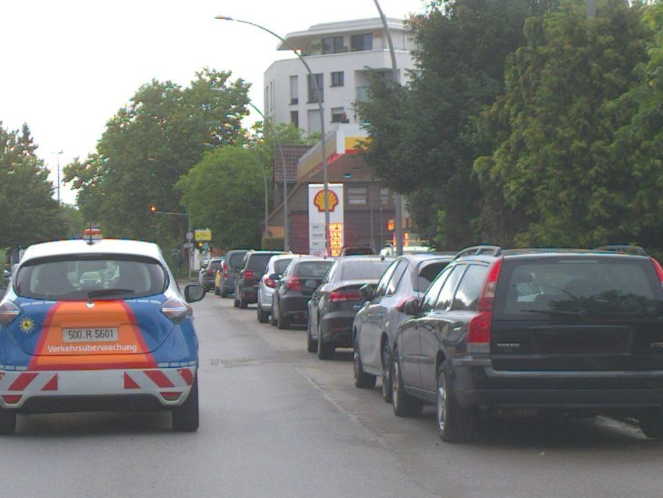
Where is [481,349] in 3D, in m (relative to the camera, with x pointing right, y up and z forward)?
(1.09, -0.72, 17.53)

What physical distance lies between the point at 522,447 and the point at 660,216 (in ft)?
48.8

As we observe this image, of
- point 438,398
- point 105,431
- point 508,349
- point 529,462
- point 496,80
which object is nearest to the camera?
point 529,462

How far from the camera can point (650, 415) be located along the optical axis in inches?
728

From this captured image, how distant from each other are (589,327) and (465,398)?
47.9 inches

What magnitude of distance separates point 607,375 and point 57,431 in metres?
4.61

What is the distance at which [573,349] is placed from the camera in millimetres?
17385

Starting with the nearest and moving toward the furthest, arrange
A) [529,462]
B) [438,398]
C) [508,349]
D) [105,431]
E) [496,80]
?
[529,462] → [508,349] → [105,431] → [438,398] → [496,80]

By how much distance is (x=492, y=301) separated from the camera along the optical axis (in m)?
17.5

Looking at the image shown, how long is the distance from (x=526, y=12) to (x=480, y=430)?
93.2 ft

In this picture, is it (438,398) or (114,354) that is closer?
(114,354)

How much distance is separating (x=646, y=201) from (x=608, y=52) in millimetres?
2126

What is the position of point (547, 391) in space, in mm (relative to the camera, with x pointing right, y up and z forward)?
(1560, -1025, 17470)

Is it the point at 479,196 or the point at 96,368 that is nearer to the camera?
the point at 96,368

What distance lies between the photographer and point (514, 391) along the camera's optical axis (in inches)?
690

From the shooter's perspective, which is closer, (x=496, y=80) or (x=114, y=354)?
(x=114, y=354)

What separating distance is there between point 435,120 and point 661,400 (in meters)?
27.7

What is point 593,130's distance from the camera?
106 feet

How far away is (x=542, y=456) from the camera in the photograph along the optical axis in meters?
17.1

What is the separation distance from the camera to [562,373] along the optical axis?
17458mm

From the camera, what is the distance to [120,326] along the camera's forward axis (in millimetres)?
18271

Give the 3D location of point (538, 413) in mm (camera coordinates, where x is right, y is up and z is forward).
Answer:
(1540, -1216, 17929)

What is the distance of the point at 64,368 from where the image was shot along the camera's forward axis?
716 inches
